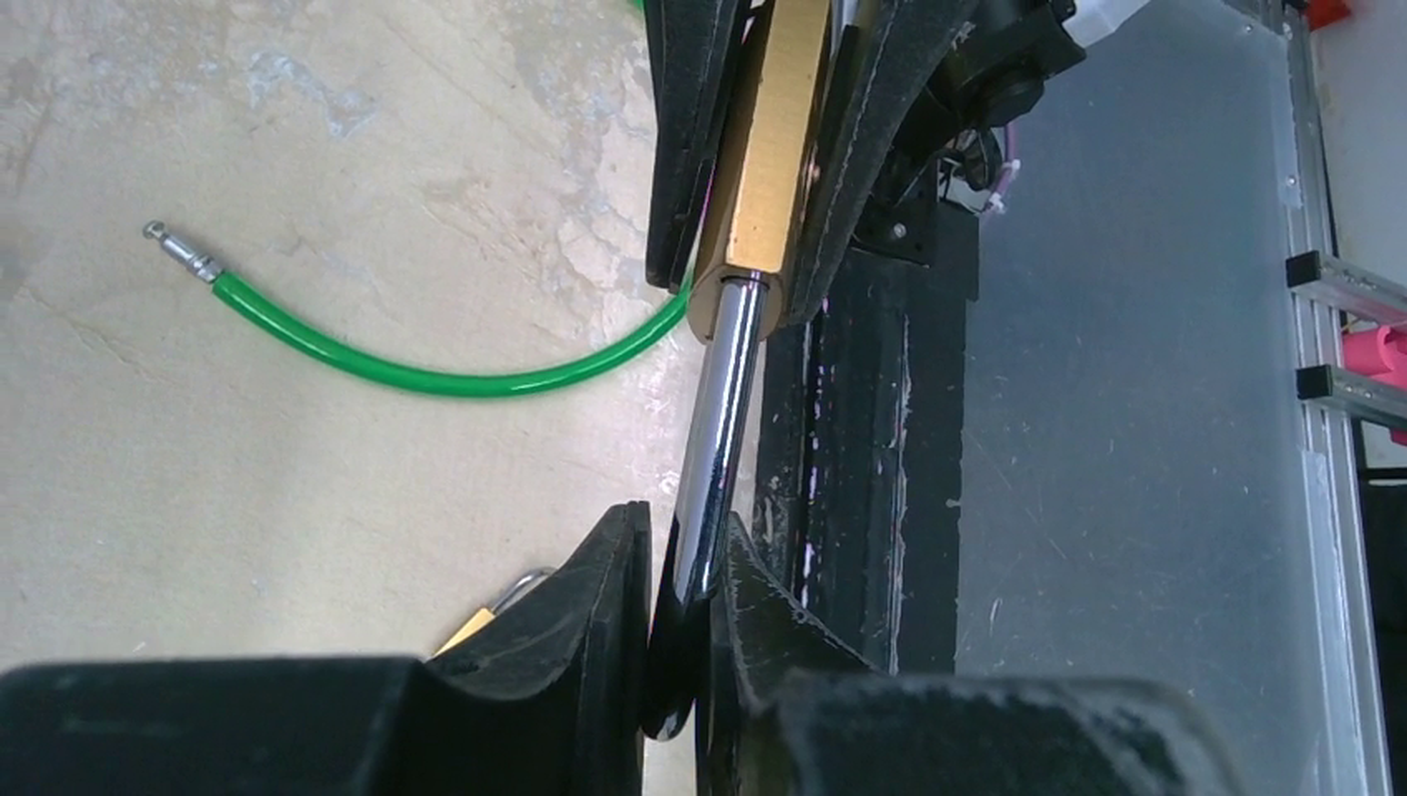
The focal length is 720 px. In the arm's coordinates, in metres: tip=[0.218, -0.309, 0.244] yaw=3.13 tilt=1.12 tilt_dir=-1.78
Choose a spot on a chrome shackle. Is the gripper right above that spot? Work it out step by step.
Chrome shackle: pixel (717, 450)
Going straight down, the gripper lands at: (520, 554)
Offset right in the image ≈ -0.010 m, after correcting for the viewing angle (in raw pixels, the point is right of the landing spot)
Offset up in the image ≈ 0.007 m
Image right, in the arm's axes = (cos(yaw), sin(yaw)) = (cos(3.13), sin(3.13)) = (-1.000, 0.012)
Image up, in the arm's axes = (-sin(yaw), cos(yaw)) = (-0.012, -1.000)
Move = offset right * image right + offset up * image up = -0.010 * (-1.000, 0.012) + 0.007 * (-0.012, -1.000) = (0.010, -0.007) m
Goal = tip + move = (0.218, -0.309) + (0.010, -0.007) = (0.228, -0.316) m
Length of the move = sqrt(0.010^2 + (-0.007)^2) = 0.012 m
Lined up (within 0.02 m)? 0.012 < 0.02, so yes
